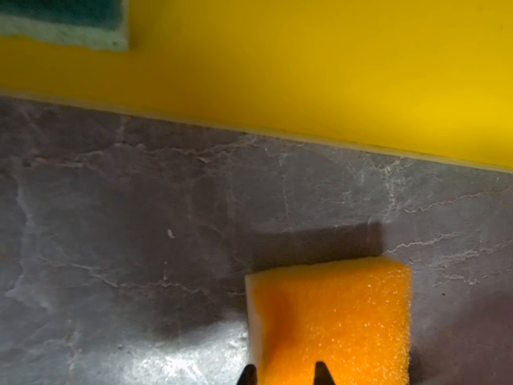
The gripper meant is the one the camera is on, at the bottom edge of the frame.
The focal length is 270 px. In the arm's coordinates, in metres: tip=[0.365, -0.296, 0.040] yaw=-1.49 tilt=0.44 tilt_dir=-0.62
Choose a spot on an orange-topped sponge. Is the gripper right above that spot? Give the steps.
Orange-topped sponge: at (329, 311)
Where the gripper would land: (277, 362)
Error right in the picture ≈ 0.022 m
Error up in the picture ≈ 0.016 m
Picture right, in the arm's axes = (cos(yaw), sin(yaw)) = (cos(-1.49), sin(-1.49)) = (0.081, -0.997)
Picture up, in the arm's axes = (-sin(yaw), cos(yaw)) = (0.997, 0.081)
Move = error right × picture right + error up × picture up = 0.022 × (0.081, -0.997) + 0.016 × (0.997, 0.081) = (0.018, -0.021) m
Goal = tip + move = (0.365, -0.296) + (0.018, -0.021) = (0.383, -0.317) m
Distance to move = √(0.018² + (-0.021)²) = 0.028 m
Lined up (within 0.02 m)? 0.028 ≥ 0.02, so no
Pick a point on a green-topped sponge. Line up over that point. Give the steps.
Green-topped sponge: at (62, 17)
Where the gripper would land: (277, 362)
Error right in the picture ≈ -0.056 m
Error up in the picture ≈ 0.103 m
Picture right, in the arm's axes = (cos(yaw), sin(yaw)) = (cos(-1.49), sin(-1.49)) = (0.081, -0.997)
Picture up, in the arm's axes = (-sin(yaw), cos(yaw)) = (0.997, 0.081)
Move = error right × picture right + error up × picture up = -0.056 × (0.081, -0.997) + 0.103 × (0.997, 0.081) = (0.098, 0.064) m
Goal = tip + move = (0.365, -0.296) + (0.098, 0.064) = (0.463, -0.232) m
Distance to move = √(0.098² + 0.064²) = 0.117 m
Lined up before the move (within 0.02 m)? 0.117 ≥ 0.02, so no
